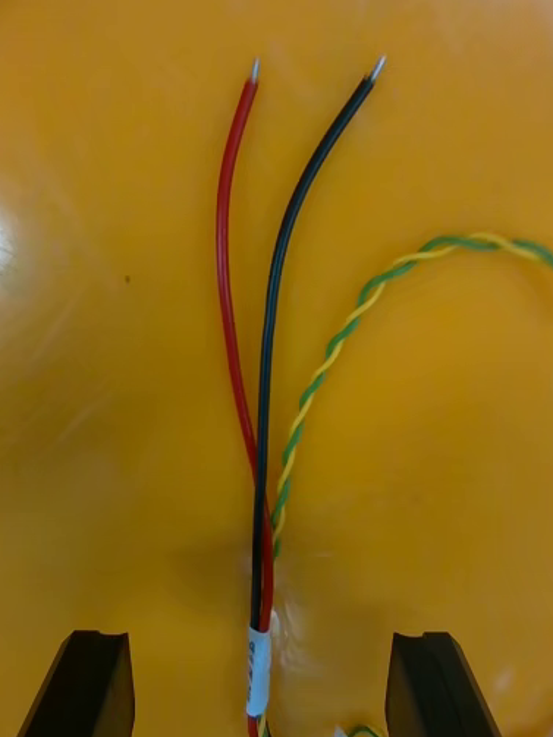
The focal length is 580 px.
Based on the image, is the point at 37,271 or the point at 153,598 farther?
the point at 153,598

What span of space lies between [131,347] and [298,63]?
0.172ft

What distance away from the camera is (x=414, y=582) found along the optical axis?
115mm

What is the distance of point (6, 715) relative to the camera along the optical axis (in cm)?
13.2

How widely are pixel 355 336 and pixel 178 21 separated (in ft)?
0.180

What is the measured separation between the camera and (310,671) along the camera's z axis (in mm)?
124

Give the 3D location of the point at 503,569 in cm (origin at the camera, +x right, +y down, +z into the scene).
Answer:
(4.4, 3.9, 11.3)

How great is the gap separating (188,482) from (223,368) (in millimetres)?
24

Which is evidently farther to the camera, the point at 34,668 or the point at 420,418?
the point at 34,668

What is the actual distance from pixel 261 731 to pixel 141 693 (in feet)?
0.092

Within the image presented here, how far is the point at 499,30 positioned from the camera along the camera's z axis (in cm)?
8.2

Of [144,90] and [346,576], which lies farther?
[346,576]

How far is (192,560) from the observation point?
0.115m

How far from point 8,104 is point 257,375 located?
58mm

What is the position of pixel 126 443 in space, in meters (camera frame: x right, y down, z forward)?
(-0.028, 0.014, 0.106)

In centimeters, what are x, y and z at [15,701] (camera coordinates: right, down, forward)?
(-6.0, 7.6, 13.0)

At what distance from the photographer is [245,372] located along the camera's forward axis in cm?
10.1

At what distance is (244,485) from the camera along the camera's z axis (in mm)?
109

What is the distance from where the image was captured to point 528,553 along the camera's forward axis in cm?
11.2

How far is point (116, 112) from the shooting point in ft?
0.286
